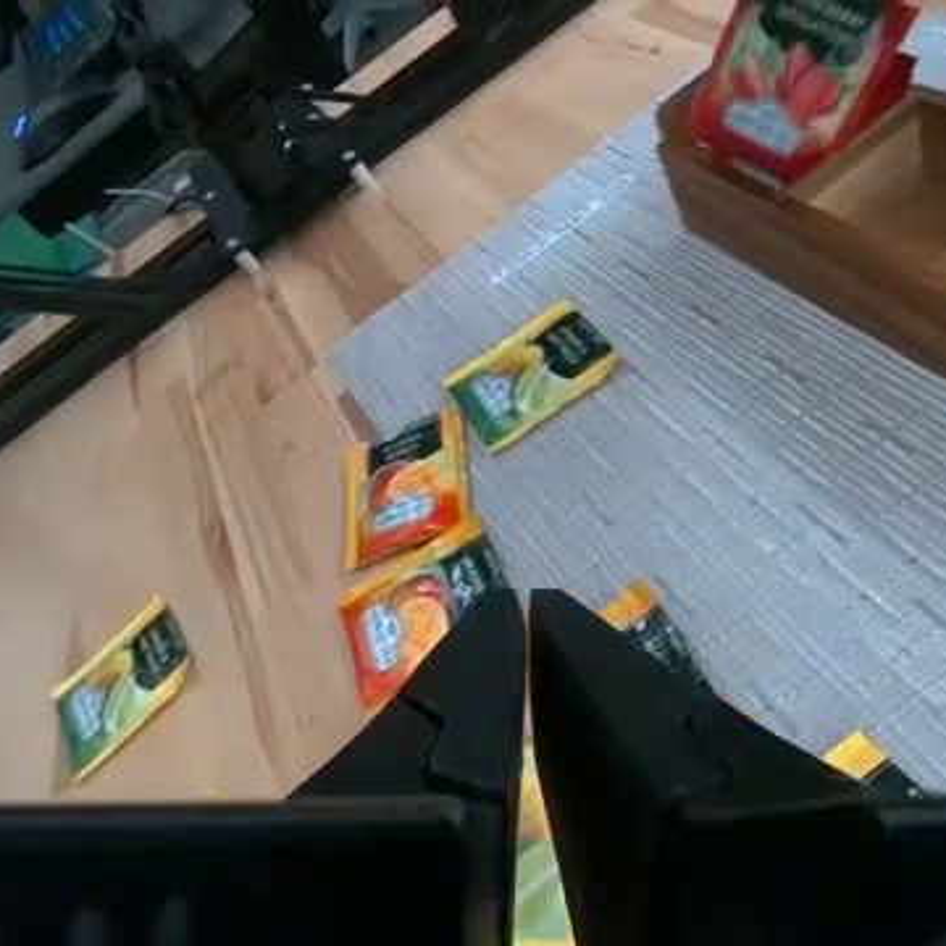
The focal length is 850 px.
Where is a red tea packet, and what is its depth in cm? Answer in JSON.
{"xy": [794, 74], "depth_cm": 34.1}
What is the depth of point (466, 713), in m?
0.070
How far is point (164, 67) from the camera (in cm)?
54.1
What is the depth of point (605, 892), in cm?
7.2
